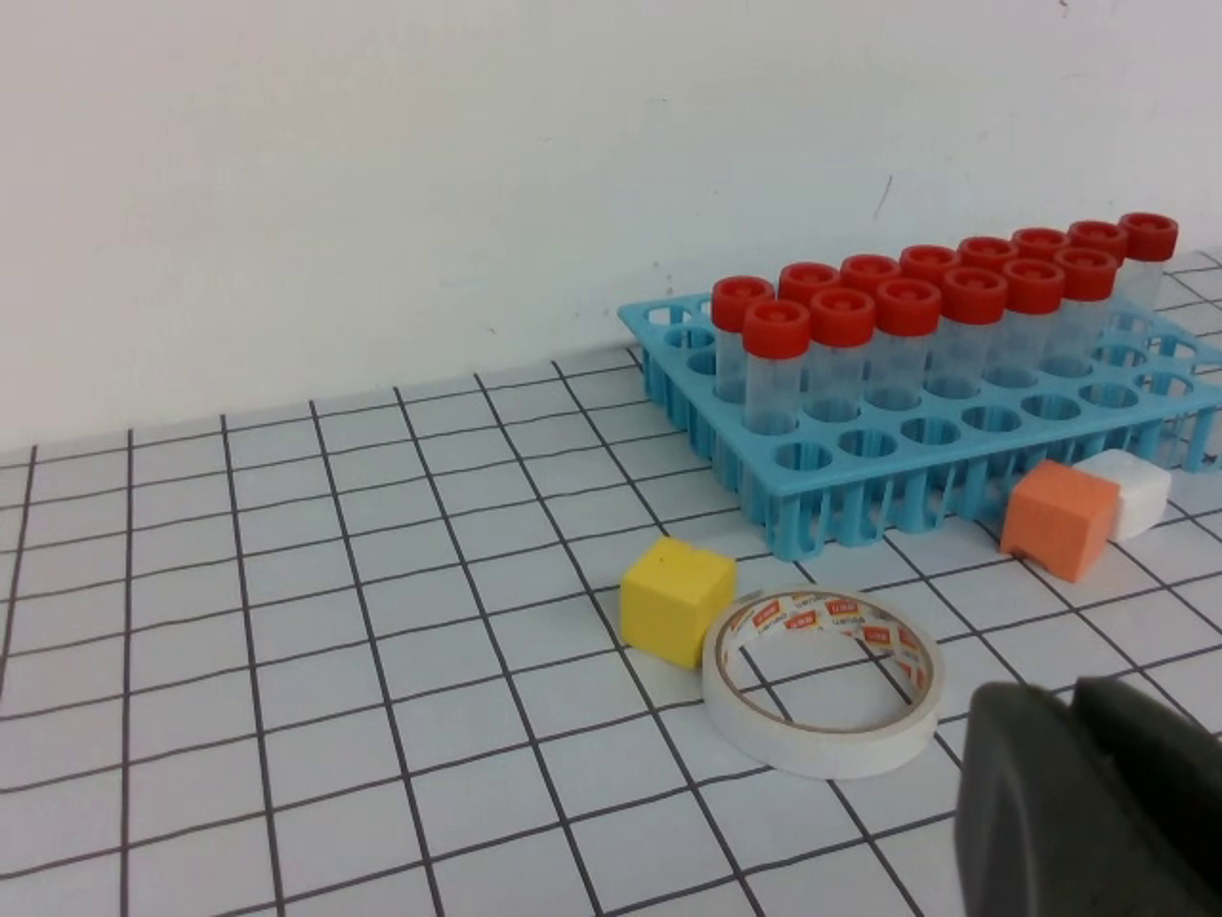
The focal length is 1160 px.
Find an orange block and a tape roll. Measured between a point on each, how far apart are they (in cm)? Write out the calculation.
Orange block: pixel (1062, 507), depth: about 50.7 cm
Tape roll: pixel (804, 749), depth: about 41.9 cm
Offset in the image plane: about 15.2 cm
Depth offset = 50.7 - 41.9 = 8.8 cm
Distance = sqrt(offset in the image plane^2 + depth offset^2) = sqrt(15.2^2 + 8.8^2) = 17.6 cm
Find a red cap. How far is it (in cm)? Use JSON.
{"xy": [1152, 234], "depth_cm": 59.1}
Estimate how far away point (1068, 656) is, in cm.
48.2
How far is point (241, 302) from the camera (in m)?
0.619
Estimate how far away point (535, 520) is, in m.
0.562
